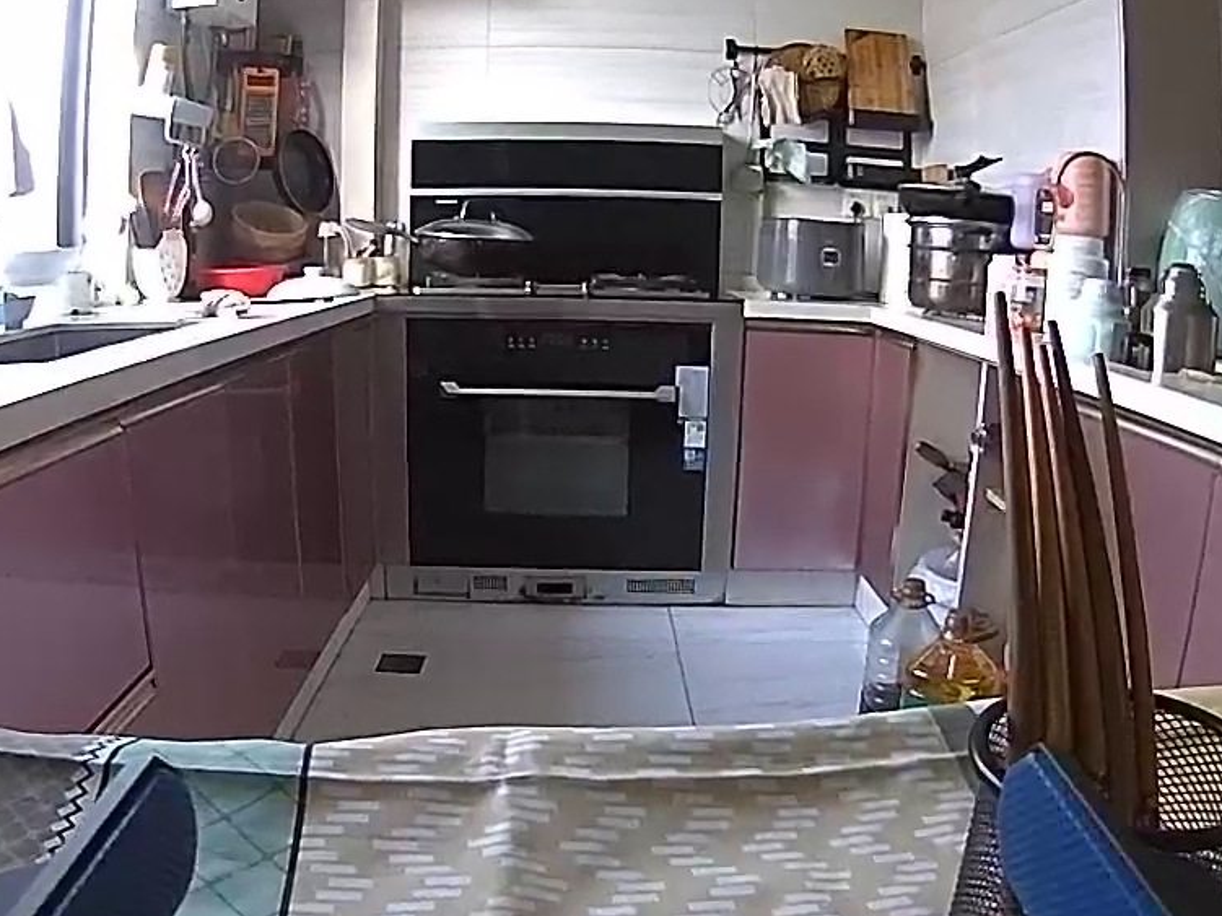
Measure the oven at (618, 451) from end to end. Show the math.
Physical size ≈ 81.2 cm
Edges: (406, 443), (734, 456)
Size in pixels = sqrt((734 - 406)^2 + (456 - 443)^2) = 328 px
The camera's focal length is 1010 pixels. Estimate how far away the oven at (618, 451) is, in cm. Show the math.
Depth = focal length * physical size / size in pixels = 1010 * 81.2 / 328 = 250.0 cm
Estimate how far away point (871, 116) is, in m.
2.75
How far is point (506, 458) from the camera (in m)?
2.48
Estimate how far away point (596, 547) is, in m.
2.54
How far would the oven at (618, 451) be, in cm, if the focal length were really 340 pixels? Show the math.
Depth = focal length * physical size / size in pixels = 340 * 81.2 / 328 = 84.2 cm
